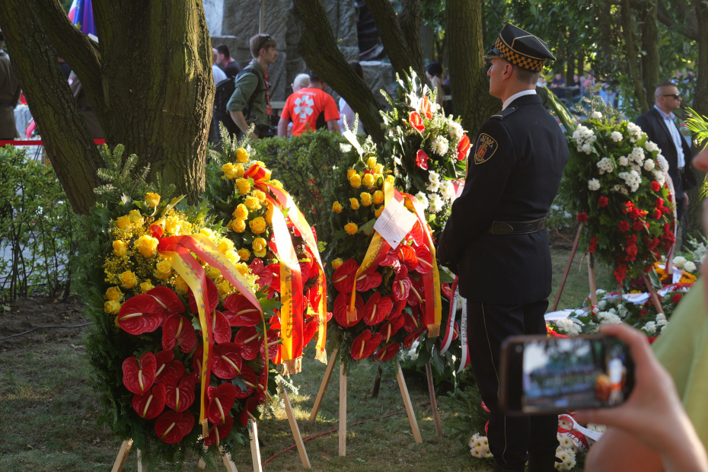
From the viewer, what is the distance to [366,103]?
6378 mm

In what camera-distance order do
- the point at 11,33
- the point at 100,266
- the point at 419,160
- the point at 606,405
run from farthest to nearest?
1. the point at 419,160
2. the point at 11,33
3. the point at 100,266
4. the point at 606,405

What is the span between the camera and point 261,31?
1283cm

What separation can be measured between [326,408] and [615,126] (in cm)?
336

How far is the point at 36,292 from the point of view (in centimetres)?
706

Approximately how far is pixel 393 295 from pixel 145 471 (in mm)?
1952

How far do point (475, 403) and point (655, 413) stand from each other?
3460 mm

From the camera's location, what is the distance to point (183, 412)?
3044mm

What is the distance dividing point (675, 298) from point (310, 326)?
349 cm

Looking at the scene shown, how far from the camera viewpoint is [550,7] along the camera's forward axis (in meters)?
11.8

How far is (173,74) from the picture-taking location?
3.81 m

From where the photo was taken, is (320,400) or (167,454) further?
(320,400)

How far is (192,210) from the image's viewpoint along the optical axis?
10.7 feet

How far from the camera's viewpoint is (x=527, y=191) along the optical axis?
3.57 meters

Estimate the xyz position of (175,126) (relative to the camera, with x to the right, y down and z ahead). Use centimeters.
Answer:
(-92, -56, 387)

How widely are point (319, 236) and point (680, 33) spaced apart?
356 inches

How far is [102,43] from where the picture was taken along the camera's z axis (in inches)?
157

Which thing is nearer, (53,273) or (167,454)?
(167,454)

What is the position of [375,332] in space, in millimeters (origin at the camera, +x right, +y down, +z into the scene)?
(128, 574, 4556)

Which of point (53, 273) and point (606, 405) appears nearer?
point (606, 405)

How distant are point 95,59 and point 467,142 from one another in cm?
231

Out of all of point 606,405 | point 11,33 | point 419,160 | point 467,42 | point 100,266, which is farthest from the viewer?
point 467,42

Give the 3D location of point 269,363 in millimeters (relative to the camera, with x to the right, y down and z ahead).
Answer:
(-393, 595, 3539)
